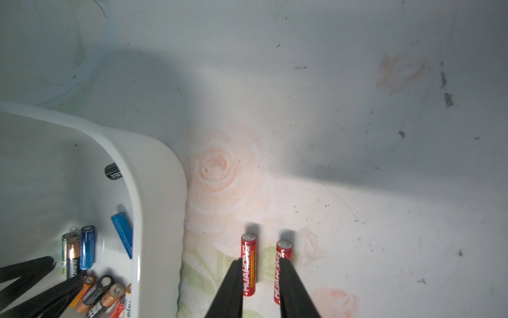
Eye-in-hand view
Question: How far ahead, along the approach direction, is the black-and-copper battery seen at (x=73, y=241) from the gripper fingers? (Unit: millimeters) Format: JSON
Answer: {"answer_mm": 67}

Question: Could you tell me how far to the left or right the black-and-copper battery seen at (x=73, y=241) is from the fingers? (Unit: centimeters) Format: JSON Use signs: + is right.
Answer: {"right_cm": -19.0}

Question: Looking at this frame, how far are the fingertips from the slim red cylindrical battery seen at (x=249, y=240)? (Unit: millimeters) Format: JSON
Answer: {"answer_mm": 53}

